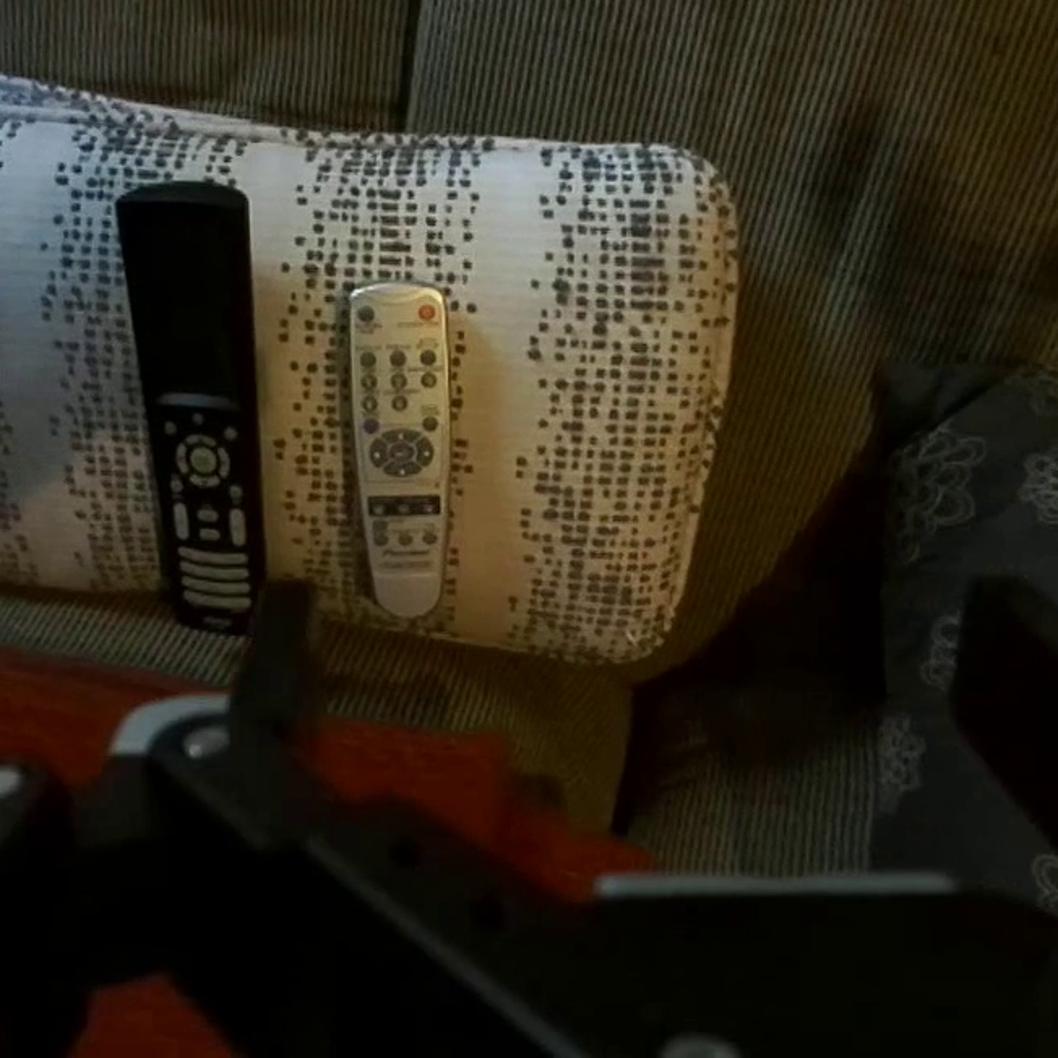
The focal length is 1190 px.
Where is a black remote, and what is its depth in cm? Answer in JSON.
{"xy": [185, 240], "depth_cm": 52.8}
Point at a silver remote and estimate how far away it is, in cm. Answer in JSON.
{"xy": [393, 309], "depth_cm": 54.7}
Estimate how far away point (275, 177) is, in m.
0.57
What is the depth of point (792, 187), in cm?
66.0
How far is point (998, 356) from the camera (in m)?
0.68
